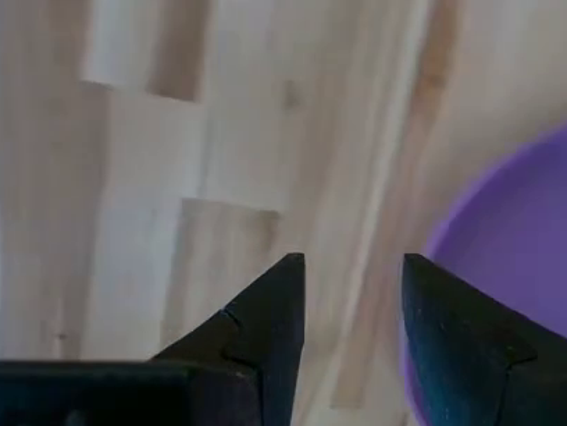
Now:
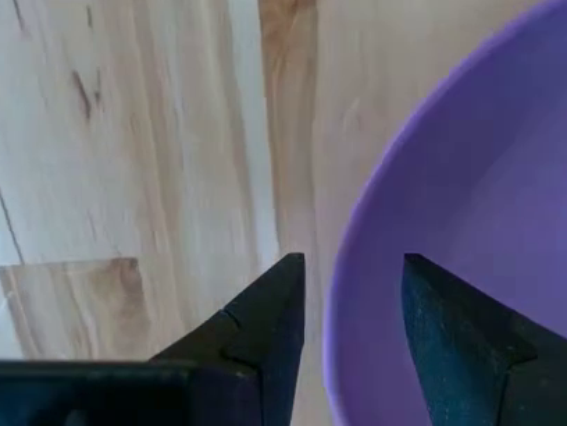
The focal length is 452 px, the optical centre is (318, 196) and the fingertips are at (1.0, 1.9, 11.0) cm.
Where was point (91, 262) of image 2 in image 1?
[249, 209]
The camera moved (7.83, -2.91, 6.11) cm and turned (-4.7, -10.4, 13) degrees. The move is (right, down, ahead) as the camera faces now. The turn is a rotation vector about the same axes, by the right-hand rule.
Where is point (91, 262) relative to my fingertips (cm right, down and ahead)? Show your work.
Match in image 1: (249, 209)
Lens distortion: small
Without the rotation = (249, 209) rotated by (4.7, 10.4, -13) degrees = (331, 178)
Disparity in x = 331 − 91 = 240 px
Pixels from centre = 331 − 318 = 13 px
Depth = (focal length × move right − pixels from centre × move ahead) / disparity = (452 × 7.83 − 13 × 6.11) / 240 = (3539.16 − 79.43) / 240 = 3459.73 / 240 = 14.4 cm
Right of the camera = (x − centre x) × depth / focal length = (91 − 318) × 14.4 / 452 = -7.2 cm
Down from the camera = (y − centre y) × depth / focal length = (262 − 196) × 14.4 / 452 = 2.1 cm
From the fingertips = (right, down, depth) − fingertips = (-7.2, 2.1, 14.4) − (1.0, 1.9, 11.0) = (-8.2, 0.2, 3.4) cm
Would the fingertips close on that exact spot? no
